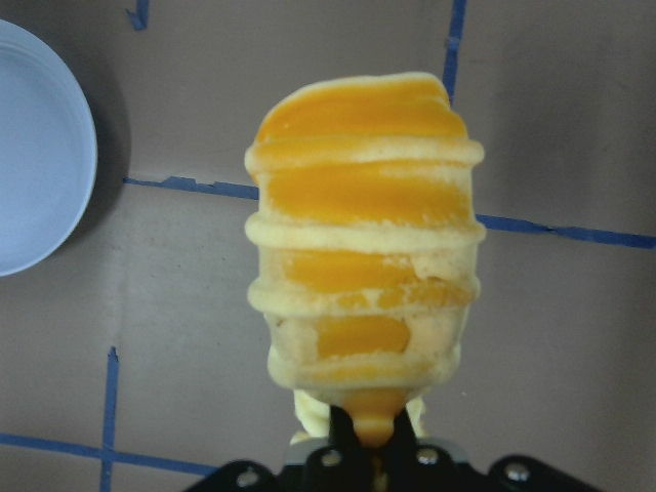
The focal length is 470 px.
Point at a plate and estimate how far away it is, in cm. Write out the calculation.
Position in the image: (48, 151)
Endpoints: (48, 47), (48, 254)
Size in pixels = 254 - 47 = 207 px
Physical size ~ 15.5 cm
Distance from the camera = focal length * physical size / size in pixels = 470 * 15.5 / 207 = 35.2 cm
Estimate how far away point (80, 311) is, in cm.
39.7
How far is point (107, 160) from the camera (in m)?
0.383
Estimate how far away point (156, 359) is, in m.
0.398
